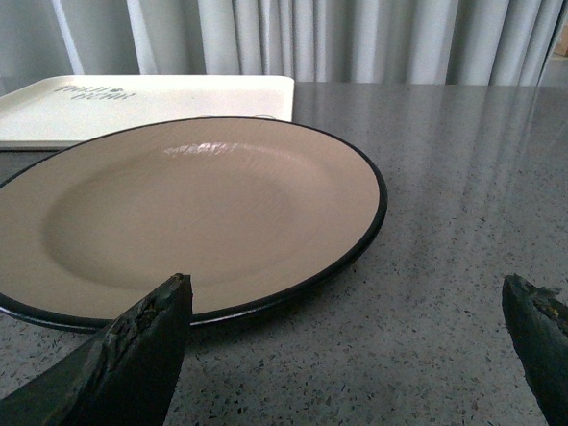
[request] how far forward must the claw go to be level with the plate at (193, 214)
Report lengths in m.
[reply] ~0.141 m
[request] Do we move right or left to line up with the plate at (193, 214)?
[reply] left
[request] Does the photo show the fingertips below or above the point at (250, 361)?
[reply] above
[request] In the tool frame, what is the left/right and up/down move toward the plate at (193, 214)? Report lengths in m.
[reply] left: 0.085 m, then down: 0.067 m
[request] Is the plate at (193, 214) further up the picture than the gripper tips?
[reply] yes
